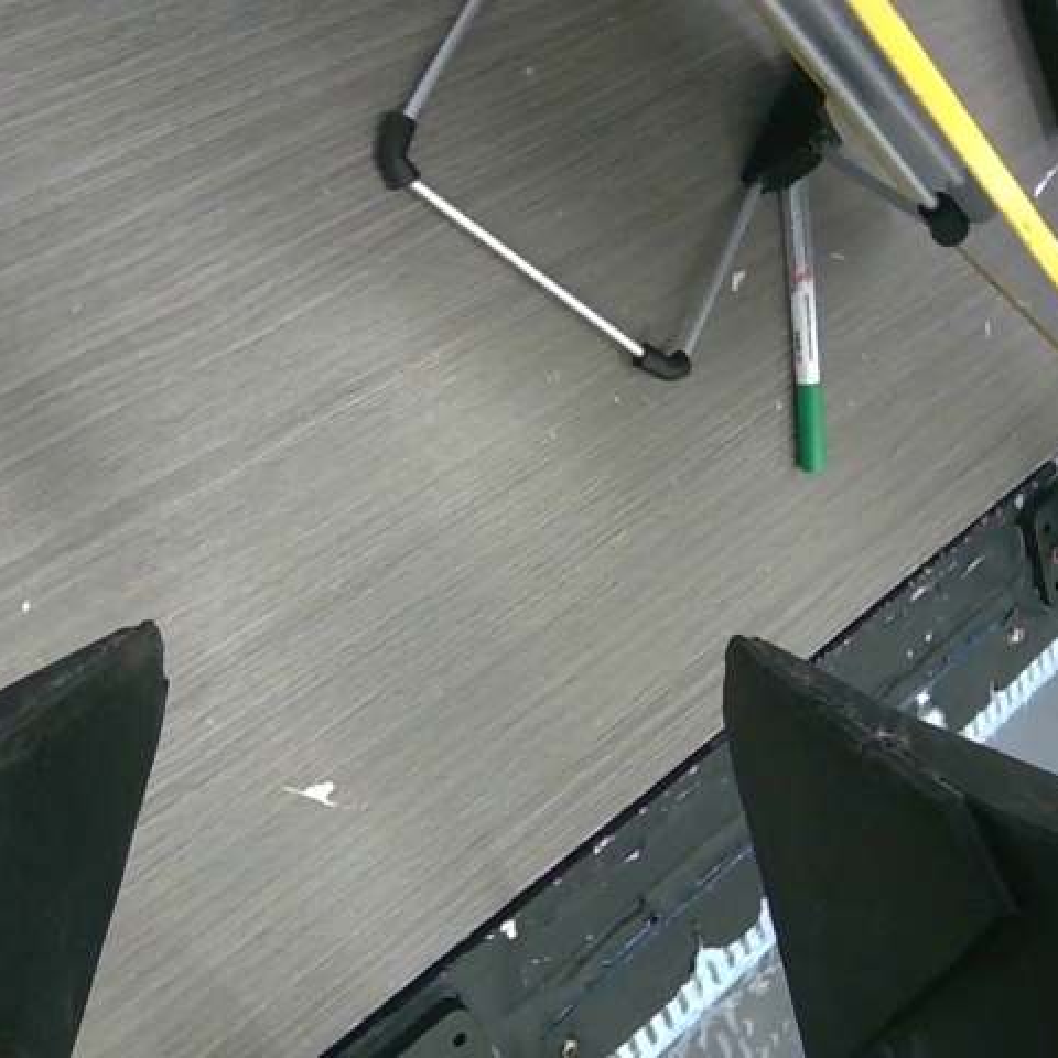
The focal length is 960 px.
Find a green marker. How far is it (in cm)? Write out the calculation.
Position in the image: (803, 307)
Edges: (795, 184), (812, 472)
Size in pixels = √((812 − 795)² + (472 − 184)²) = 289 px
Real size ≈ 13.1 cm
Depth = focal length × real size / size in pixels = 960 × 13.1 / 289 = 43.5 cm
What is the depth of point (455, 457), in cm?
36.6
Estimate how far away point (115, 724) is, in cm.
12.8
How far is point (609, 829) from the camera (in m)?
0.435
